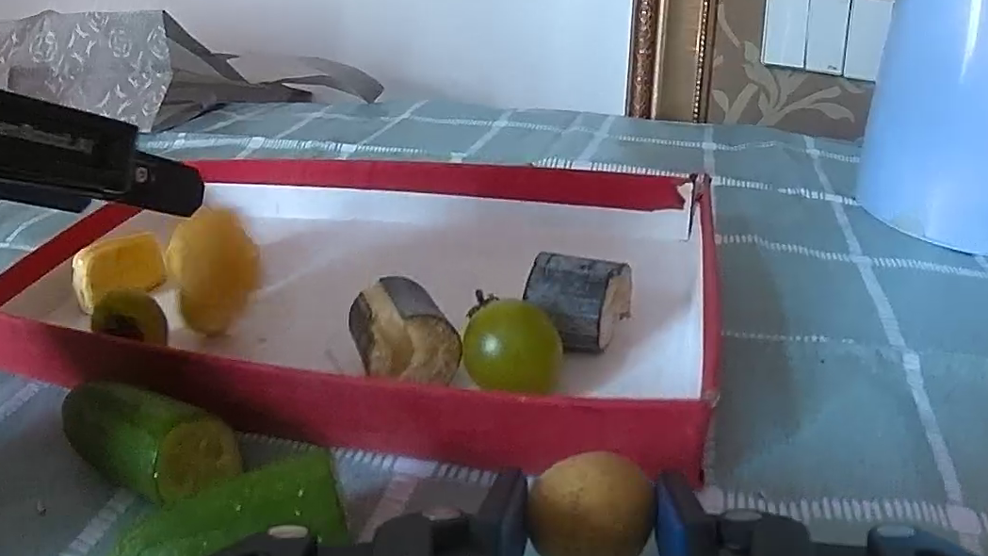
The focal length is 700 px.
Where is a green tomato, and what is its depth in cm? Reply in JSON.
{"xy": [512, 346], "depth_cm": 23.3}
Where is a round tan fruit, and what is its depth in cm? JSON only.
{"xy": [591, 515], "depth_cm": 12.4}
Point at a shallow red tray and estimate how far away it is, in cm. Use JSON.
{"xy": [350, 410], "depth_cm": 20.7}
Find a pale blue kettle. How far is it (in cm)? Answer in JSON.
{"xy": [981, 85], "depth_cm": 37.8}
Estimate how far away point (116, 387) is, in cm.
19.1
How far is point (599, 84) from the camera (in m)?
0.798
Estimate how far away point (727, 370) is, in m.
0.276
